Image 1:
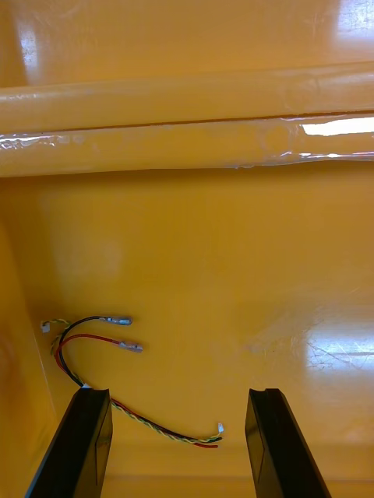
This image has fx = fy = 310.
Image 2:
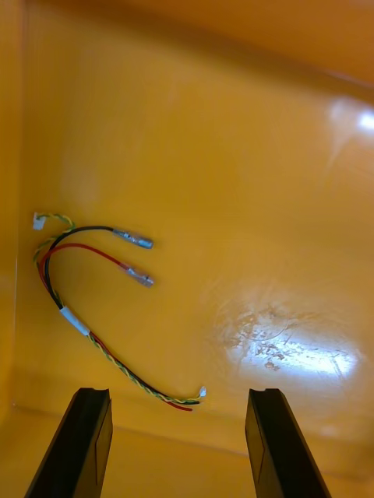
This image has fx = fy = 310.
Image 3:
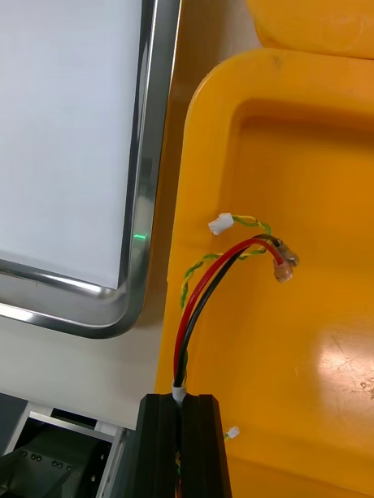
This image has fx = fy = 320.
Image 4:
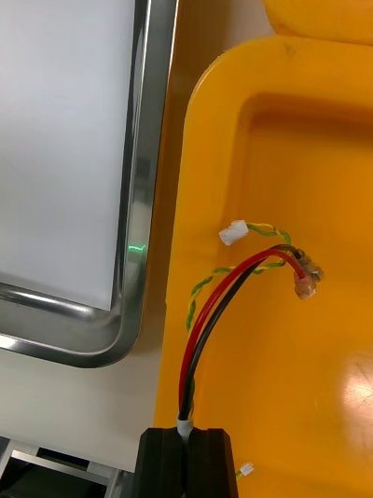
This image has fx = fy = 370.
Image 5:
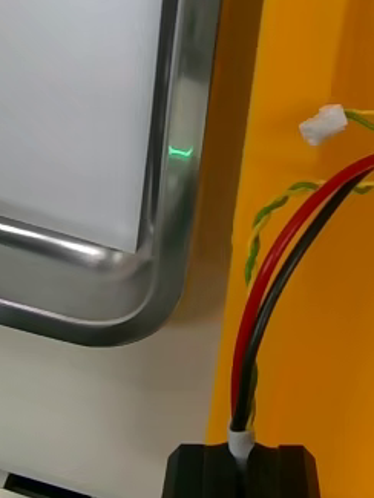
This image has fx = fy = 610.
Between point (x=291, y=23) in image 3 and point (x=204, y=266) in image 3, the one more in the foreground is point (x=291, y=23) in image 3.
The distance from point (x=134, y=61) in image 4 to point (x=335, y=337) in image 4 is eighteen centimetres.
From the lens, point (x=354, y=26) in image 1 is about fifteen centimetres away.
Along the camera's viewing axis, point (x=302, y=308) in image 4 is twenty centimetres out.
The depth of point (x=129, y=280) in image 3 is nineteen centimetres.
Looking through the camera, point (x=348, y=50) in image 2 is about thirteen centimetres away.
